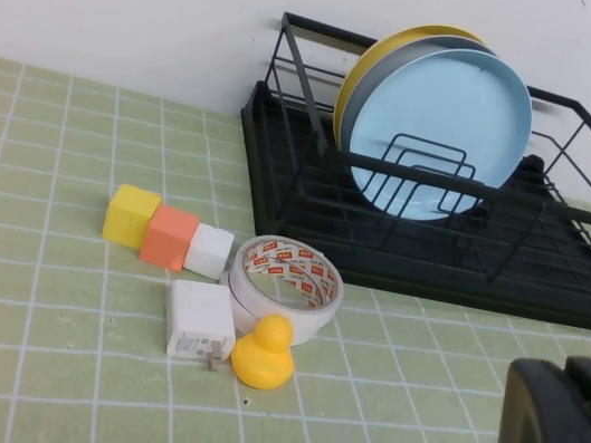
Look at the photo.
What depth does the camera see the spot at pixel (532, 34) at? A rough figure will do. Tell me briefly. About 83 centimetres from the camera.
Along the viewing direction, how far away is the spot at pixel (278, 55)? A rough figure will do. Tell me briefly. Roughly 79 centimetres.
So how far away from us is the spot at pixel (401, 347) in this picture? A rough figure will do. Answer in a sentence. It's about 58 centimetres away.
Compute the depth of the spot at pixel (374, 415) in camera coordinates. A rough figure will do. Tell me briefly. Looks like 51 centimetres.
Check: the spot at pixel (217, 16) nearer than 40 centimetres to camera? no
